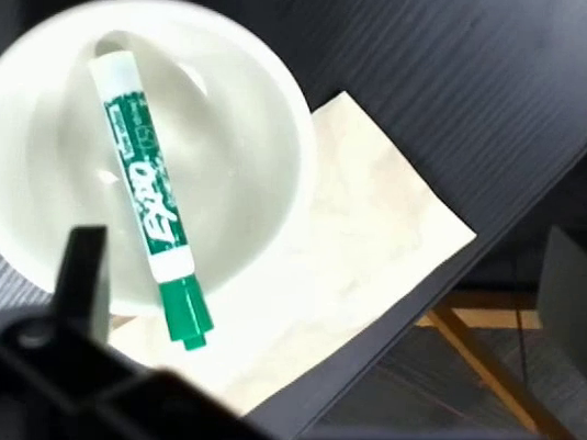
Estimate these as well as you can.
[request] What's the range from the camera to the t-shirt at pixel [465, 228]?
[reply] no t-shirt in this image
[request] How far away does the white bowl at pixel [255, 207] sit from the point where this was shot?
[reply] approx. 340 mm
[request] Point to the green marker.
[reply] [143, 173]
